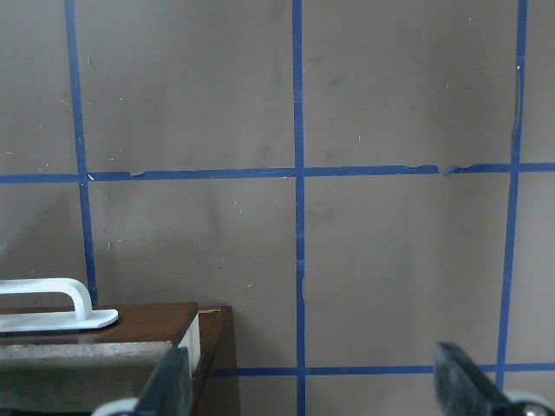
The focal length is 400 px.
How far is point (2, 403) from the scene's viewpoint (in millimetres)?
326

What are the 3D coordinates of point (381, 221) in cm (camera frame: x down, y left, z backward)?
(1.3, -11.6, -45.4)

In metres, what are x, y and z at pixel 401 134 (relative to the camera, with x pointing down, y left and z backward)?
(-0.082, -0.133, -0.439)

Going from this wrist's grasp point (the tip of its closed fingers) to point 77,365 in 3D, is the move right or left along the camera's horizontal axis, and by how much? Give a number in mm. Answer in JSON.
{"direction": "left", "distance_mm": 174}

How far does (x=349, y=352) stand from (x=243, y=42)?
37.1 centimetres

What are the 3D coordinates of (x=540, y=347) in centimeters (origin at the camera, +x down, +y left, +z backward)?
(16.3, -31.0, -47.3)

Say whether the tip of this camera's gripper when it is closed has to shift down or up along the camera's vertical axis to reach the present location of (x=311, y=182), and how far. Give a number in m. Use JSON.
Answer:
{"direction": "up", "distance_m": 0.088}

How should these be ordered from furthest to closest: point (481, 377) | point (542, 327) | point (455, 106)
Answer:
point (542, 327) → point (455, 106) → point (481, 377)

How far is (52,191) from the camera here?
17.87 inches

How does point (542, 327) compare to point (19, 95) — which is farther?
point (542, 327)

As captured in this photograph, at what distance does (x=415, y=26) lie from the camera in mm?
422

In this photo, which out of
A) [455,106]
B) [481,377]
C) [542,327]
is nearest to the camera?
[481,377]

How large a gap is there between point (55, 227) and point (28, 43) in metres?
0.202

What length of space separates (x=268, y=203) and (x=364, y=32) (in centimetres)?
20.9

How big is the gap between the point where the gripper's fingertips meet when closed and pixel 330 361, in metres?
0.346

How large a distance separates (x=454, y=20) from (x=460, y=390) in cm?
41.2

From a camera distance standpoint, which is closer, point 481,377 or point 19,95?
point 481,377

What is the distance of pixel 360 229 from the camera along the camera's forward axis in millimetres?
455

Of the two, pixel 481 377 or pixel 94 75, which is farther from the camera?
pixel 94 75

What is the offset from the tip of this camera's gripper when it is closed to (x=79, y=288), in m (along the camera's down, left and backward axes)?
(0.009, 0.181, -0.181)

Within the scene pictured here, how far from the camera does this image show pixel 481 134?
0.438 metres

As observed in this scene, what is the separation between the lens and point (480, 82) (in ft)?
1.410

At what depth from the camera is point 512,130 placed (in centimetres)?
43.7

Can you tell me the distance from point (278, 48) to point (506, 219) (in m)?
0.315

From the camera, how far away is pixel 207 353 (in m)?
0.361

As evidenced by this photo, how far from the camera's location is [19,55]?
432mm

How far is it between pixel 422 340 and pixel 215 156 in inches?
12.67
